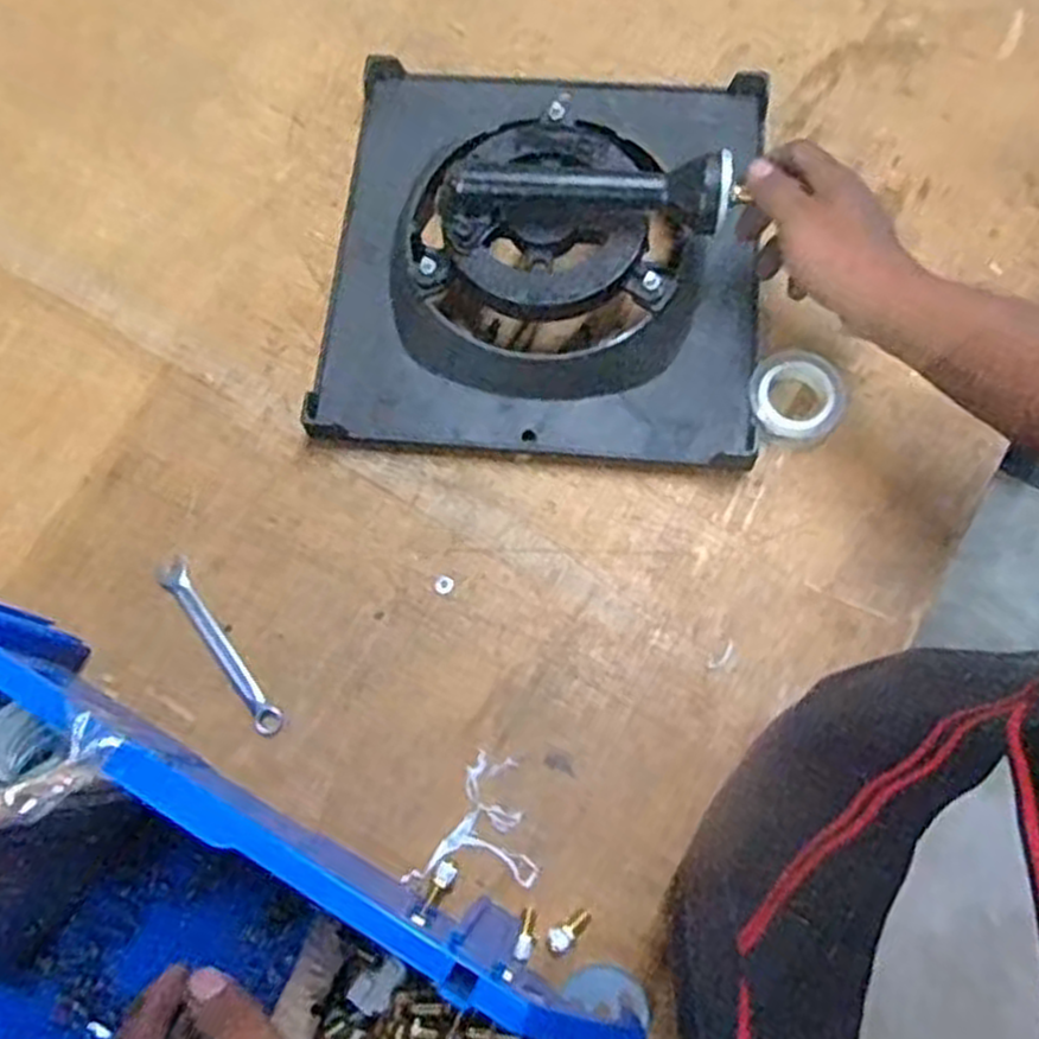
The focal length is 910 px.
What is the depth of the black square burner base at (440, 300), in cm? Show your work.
Opposite edges: (331, 282), (758, 282)
True span across the view ≈ 28.5 cm
Span in pixels = 758 − 331 = 427 px
Depth = focal length × true span / span in pixels = 910 × 28.5 / 427 = 60.7 cm
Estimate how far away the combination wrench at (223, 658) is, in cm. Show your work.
Opposite edges: (168, 566), (276, 734)
True span across the view ≈ 13.0 cm
Span in pixels = √((276 − 168)² + (734 − 566)²) = 200 px
Depth = focal length × true span / span in pixels = 910 × 13.0 / 200 = 59.1 cm
